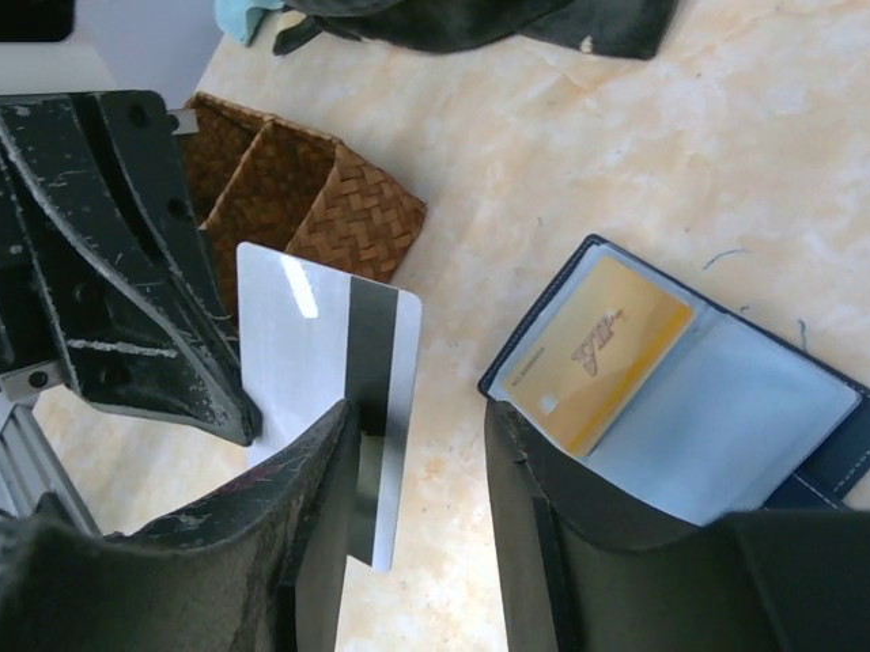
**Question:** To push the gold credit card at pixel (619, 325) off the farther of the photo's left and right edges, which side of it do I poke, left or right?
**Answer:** Right.

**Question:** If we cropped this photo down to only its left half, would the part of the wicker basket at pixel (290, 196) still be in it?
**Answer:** Yes.

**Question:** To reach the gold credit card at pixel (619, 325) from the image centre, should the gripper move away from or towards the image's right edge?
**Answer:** Towards.

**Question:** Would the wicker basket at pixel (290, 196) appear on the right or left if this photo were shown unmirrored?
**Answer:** Left.

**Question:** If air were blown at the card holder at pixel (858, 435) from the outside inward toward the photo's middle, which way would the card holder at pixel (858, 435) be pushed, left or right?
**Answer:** Left.

